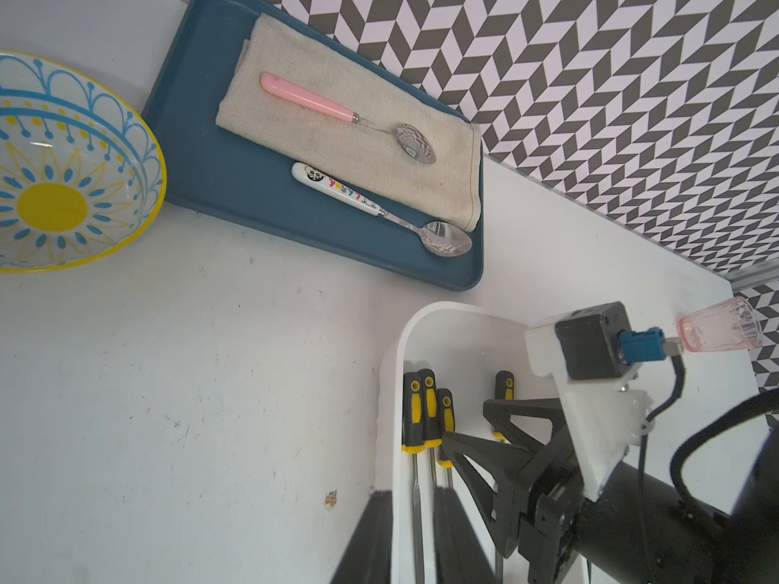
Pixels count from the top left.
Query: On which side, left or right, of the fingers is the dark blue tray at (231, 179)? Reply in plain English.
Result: To bring the tool in line with the dark blue tray at (231, 179), nudge it left.
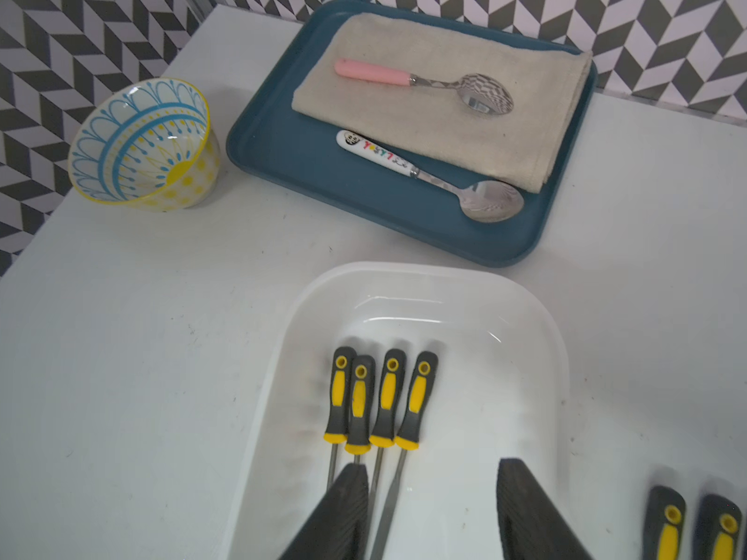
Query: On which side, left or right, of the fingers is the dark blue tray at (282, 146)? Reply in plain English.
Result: To bring the tool in line with the dark blue tray at (282, 146), nudge it left.
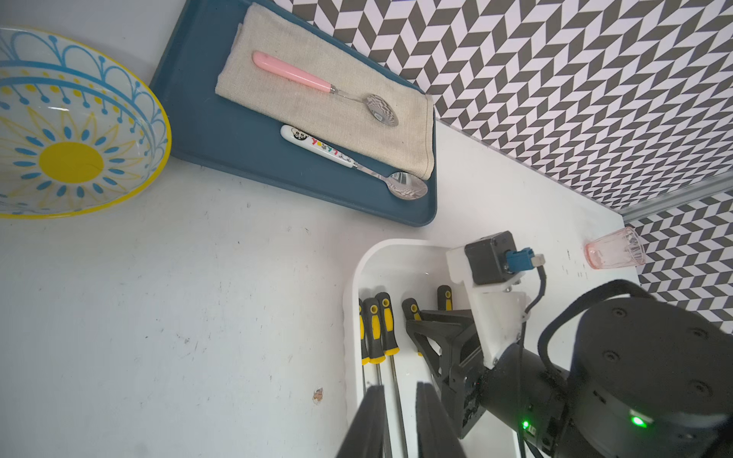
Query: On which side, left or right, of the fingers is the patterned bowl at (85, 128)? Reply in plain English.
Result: To bring the tool in line with the patterned bowl at (85, 128), nudge it left.
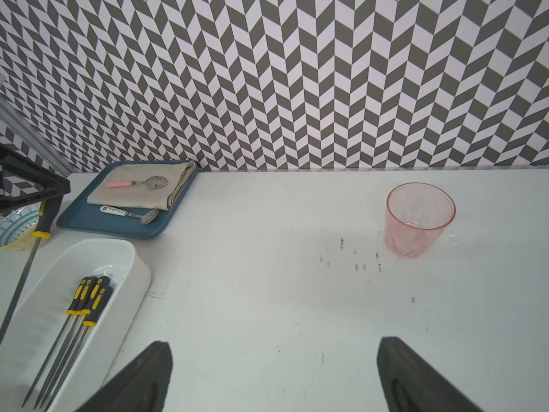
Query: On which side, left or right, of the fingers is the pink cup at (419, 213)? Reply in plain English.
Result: To bring the tool in line with the pink cup at (419, 213), nudge it right.
